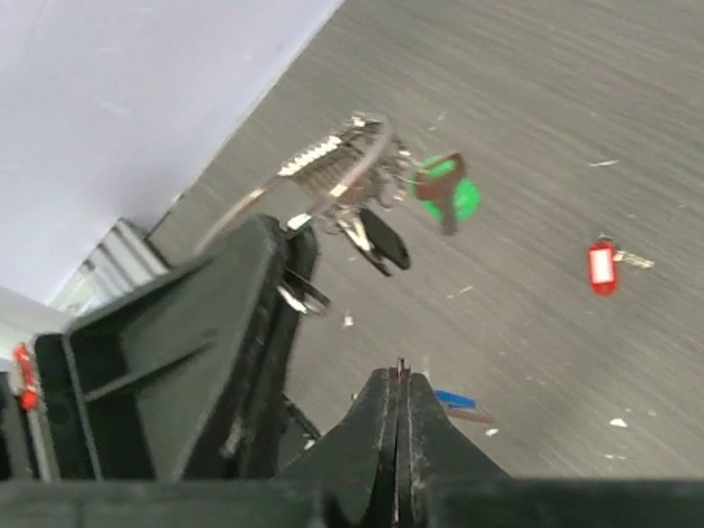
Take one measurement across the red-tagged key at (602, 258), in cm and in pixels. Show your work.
True span: about 5.2 cm
Opposite edges: (602, 238), (602, 295)
Span in the image = 295 - 238 = 57 px
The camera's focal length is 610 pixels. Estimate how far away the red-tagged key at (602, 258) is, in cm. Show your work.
Distance = focal length * true span / span in the image = 610 * 5.2 / 57 = 55.6 cm
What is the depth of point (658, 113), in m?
0.562
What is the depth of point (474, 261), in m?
0.592
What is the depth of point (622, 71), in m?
0.590
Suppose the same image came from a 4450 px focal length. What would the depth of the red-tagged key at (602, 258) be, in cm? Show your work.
Distance = focal length * true span / span in the image = 4450 * 5.2 / 57 = 406.0 cm
